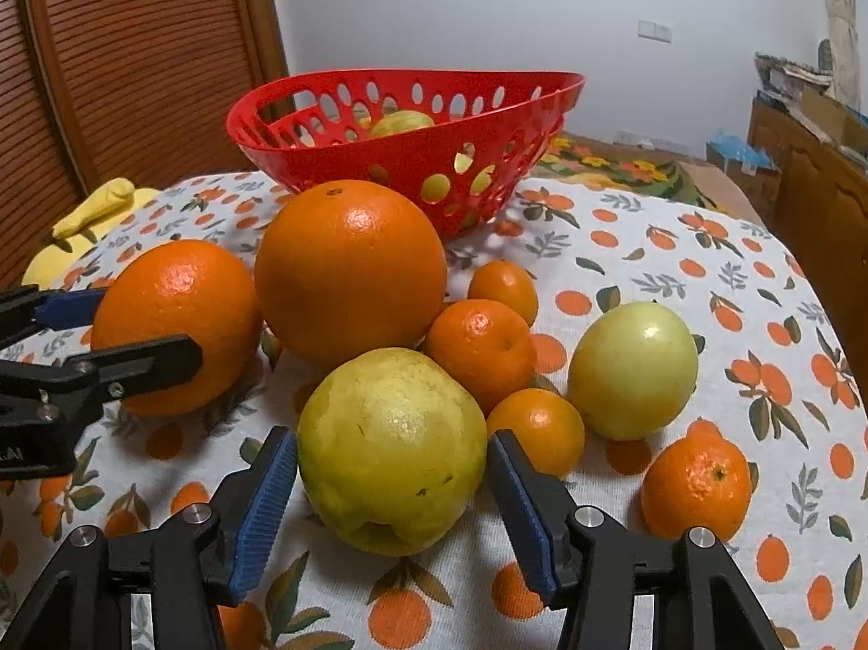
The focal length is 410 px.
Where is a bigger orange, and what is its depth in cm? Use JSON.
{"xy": [348, 269], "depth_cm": 13.1}
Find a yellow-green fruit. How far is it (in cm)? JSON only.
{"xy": [391, 448], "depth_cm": 9.7}
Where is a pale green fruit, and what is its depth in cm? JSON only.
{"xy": [631, 369], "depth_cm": 12.1}
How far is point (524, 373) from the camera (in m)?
0.147
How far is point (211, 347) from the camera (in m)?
0.156
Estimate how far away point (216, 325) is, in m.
0.157
